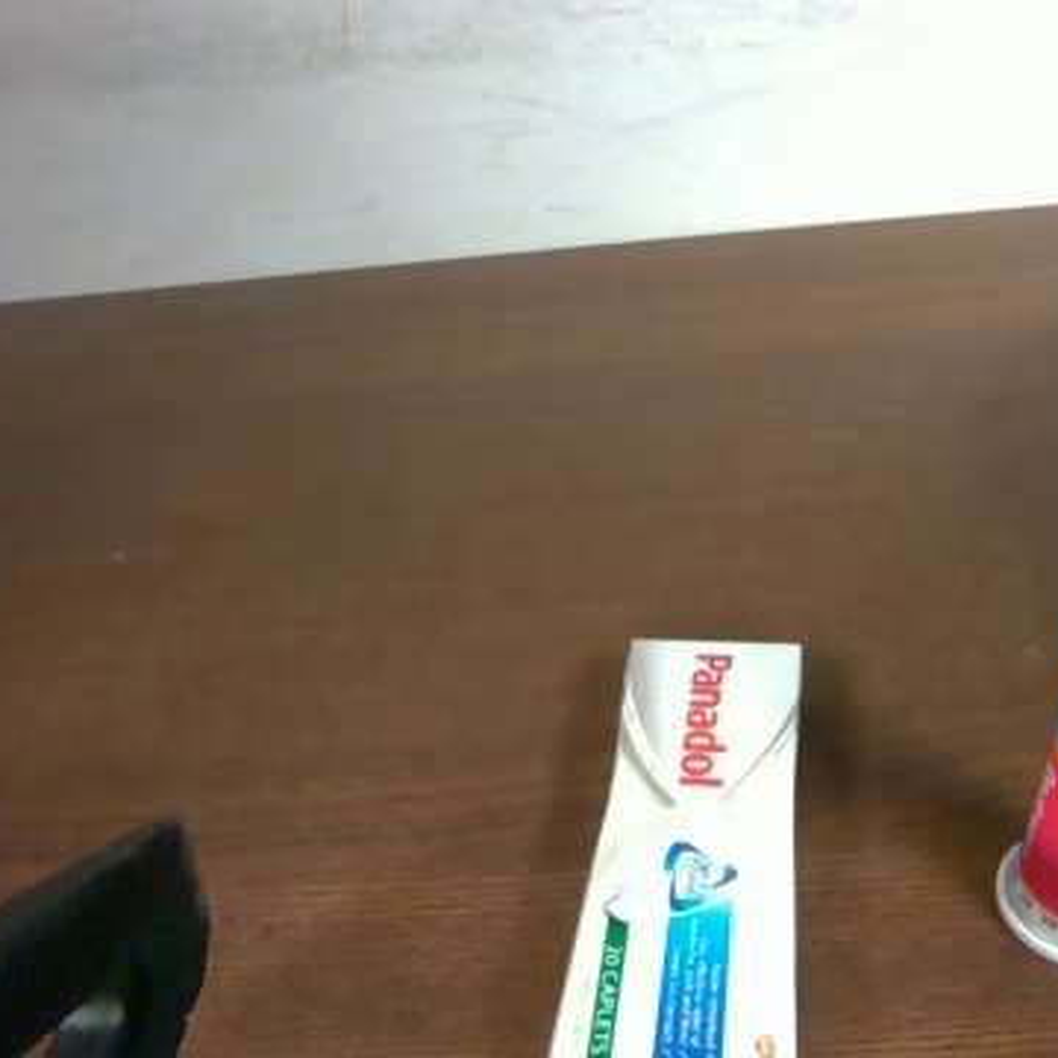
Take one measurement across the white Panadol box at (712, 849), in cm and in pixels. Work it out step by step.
True size ≈ 4.6 cm
Edge pixels: (598, 848), (792, 851)
Size in the image = √((792 − 598)² + (851 − 848)²) = 194 px
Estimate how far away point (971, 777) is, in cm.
27.0
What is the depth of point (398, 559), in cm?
36.7
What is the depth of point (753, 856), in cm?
22.4
